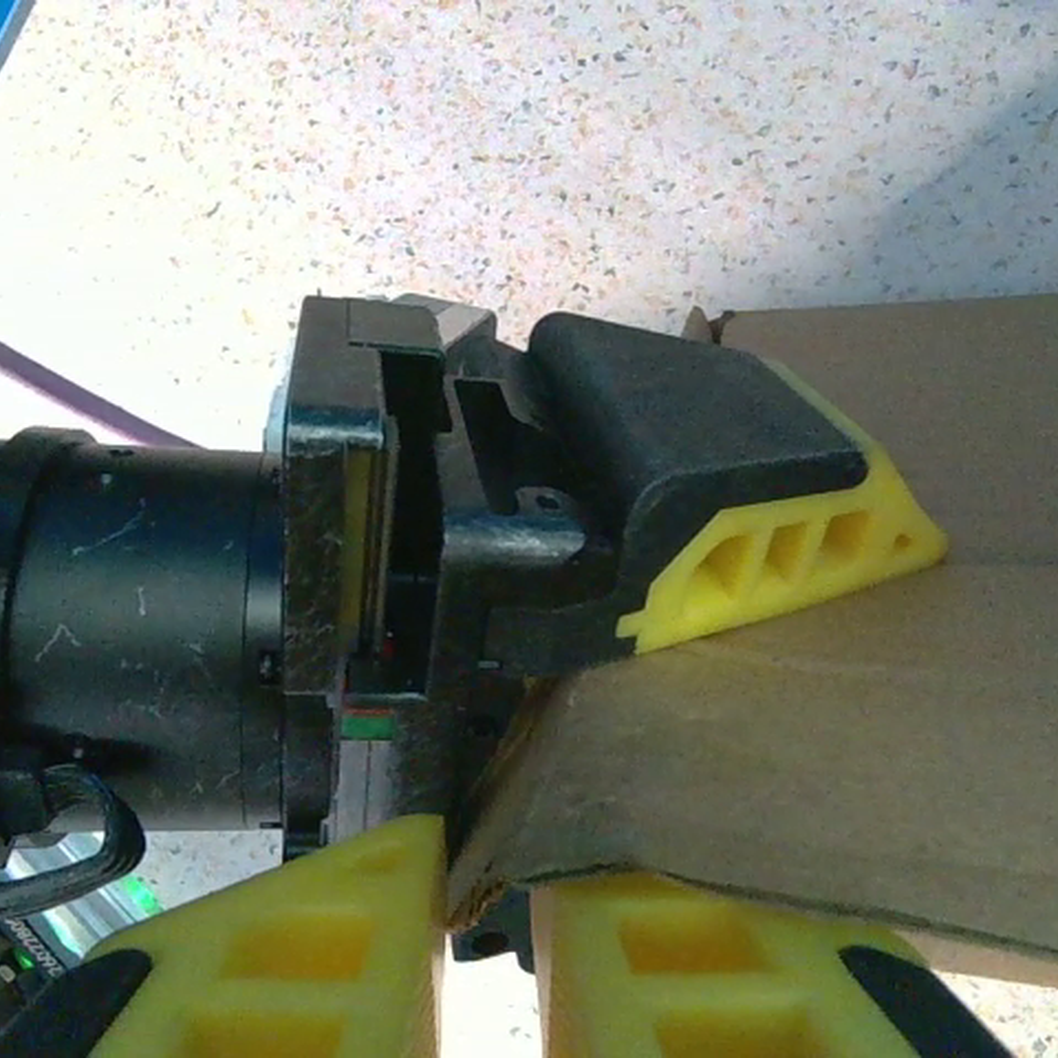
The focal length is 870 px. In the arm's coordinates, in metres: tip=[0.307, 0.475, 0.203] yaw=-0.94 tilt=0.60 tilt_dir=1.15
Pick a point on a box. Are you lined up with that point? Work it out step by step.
Box: pixel (1023, 706)
Spot straight below the gripper: (487, 858)
Offset right in the picture ≈ 0.055 m
Offset up in the picture ≈ 0.016 m
Picture right, in the arm's axes = (cos(yaw), sin(yaw)) = (cos(-0.94), sin(-0.94)) = (0.590, -0.808)
Picture up, in the arm's axes = (-sin(yaw), cos(yaw)) = (0.808, 0.590)
Move = offset right * picture right + offset up * picture up = 0.055 * (0.590, -0.808) + 0.016 * (0.808, 0.590) = (0.045, -0.035) m
New position = tip + move = (0.307, 0.475) + (0.045, -0.035) = (0.352, 0.440) m
Length of the move = sqrt(0.045^2 + (-0.035)^2) = 0.057 m
Lined up (within 0.02 m)? 0.057 >= 0.02, so no
